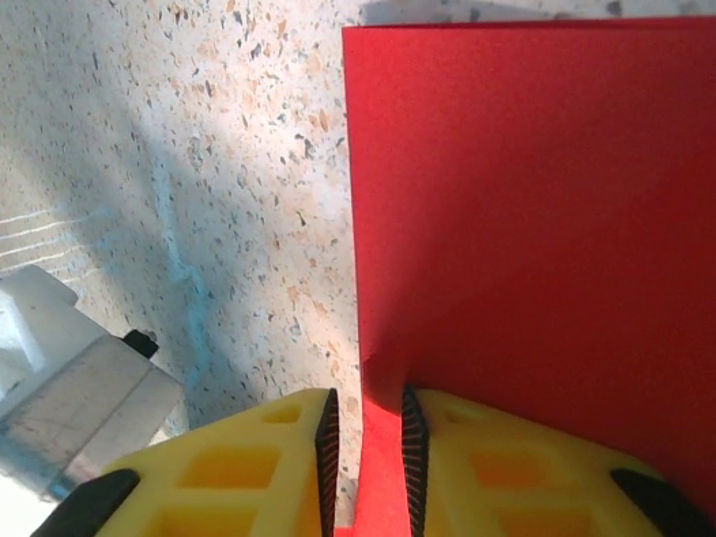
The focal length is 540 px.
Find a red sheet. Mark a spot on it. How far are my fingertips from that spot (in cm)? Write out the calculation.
Where the fingertips would meet: pixel (372, 413), depth ≈ 9.3 cm
Red sheet: pixel (575, 189), depth ≈ 5.8 cm
Forward = object depth - fingertip depth = 5.8 - 9.3 = -3.5 cm
Right of the fingertips ≈ 2.2 cm
Down from the fingertips ≈ -3.8 cm
Straight-line distance = √(forward² + right² + down²) = √((-3.5)² + 2.2² + (-3.8)²) = 5.6 cm
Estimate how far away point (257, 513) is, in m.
0.055
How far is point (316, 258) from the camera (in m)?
0.107
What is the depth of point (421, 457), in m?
0.070
